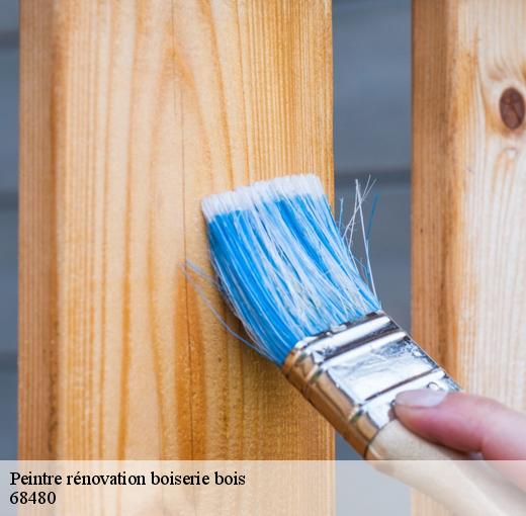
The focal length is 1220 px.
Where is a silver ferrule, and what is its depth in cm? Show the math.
Position in the image: (360, 374)
Edge pixels: (289, 380), (441, 368)
Apparent span = √((441 - 289)² + (380 - 368)²) = 152 px
Real span ≈ 5.3 cm
Depth = focal length × real span / apparent span = 1220 × 5.3 / 152 = 42.5 cm
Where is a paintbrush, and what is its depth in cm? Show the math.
Position in the image: (318, 311)
Edge pixels: (237, 189), (419, 456)
Apparent span = √((419 - 237)² + (456 - 189)²) = 323 px
Real span ≈ 11.6 cm
Depth = focal length × real span / apparent span = 1220 × 11.6 / 323 = 43.8 cm
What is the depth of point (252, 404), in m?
0.447
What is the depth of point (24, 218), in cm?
42.3
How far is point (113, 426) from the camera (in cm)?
41.5
